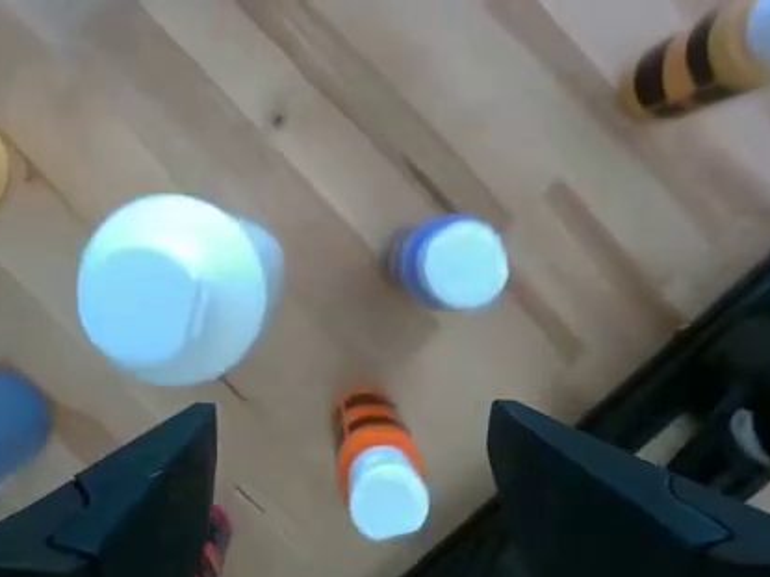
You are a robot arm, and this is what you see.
The large white bottle sits 0.131 metres from the camera.
In the plane at right angles to the fingers, the tool must move to align with the large white bottle by 0.040 metres left and 0.018 metres up.
